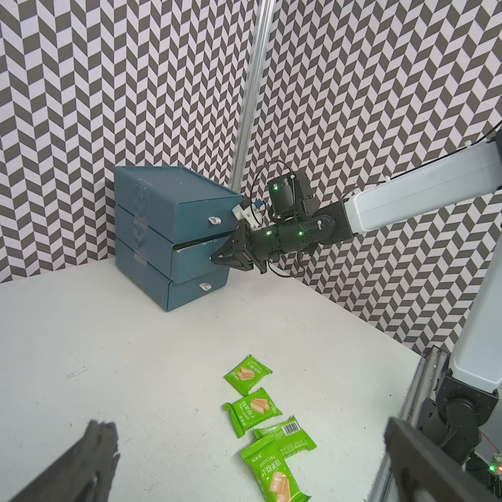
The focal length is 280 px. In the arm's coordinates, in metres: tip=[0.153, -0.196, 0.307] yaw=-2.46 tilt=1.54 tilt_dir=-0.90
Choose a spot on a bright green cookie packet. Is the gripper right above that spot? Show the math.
Bright green cookie packet: pixel (292, 438)
Where the gripper would land: below the picture
Offset right in the picture: about 0.148 m
Offset up in the picture: about 0.193 m
Picture right, in the arm's axes = (cos(yaw), sin(yaw)) = (cos(-2.46), sin(-2.46)) = (-0.777, -0.630)
Picture up, in the arm's axes = (-sin(yaw), cos(yaw)) = (0.630, -0.777)
Move = offset right * picture right + offset up * picture up = 0.148 * (-0.777, -0.630) + 0.193 * (0.630, -0.777) = (0.007, -0.243) m
New position = tip + move = (0.153, -0.196) + (0.007, -0.243) = (0.160, -0.439) m
Length of the move = sqrt(0.007^2 + (-0.243)^2) = 0.243 m
Lined up (within 0.02 m)? 0.243 >= 0.02, so no
